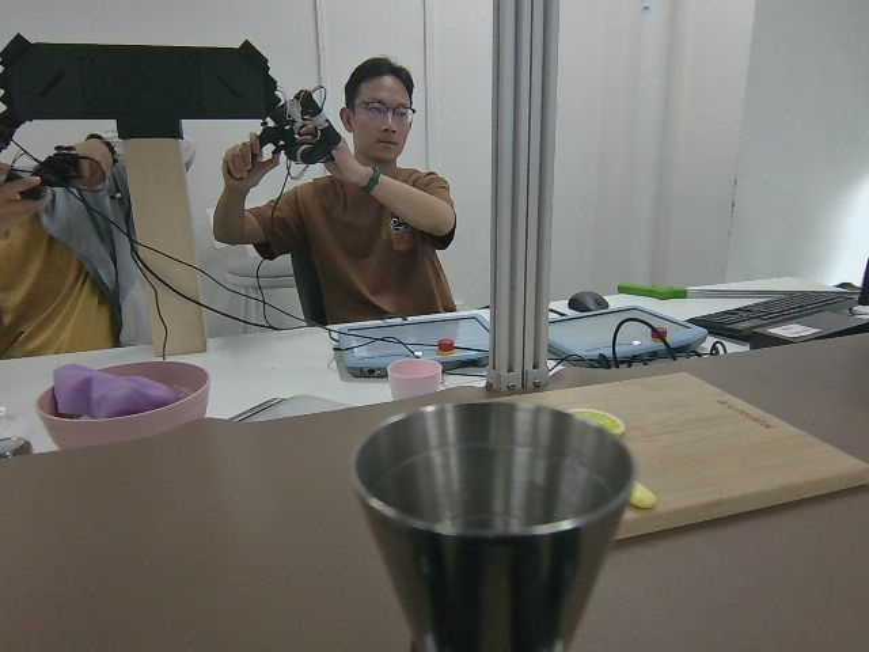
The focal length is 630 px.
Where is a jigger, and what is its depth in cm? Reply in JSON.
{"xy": [493, 501], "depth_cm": 16.8}
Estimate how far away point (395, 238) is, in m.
1.678
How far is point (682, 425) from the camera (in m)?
0.608
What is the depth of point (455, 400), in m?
0.693
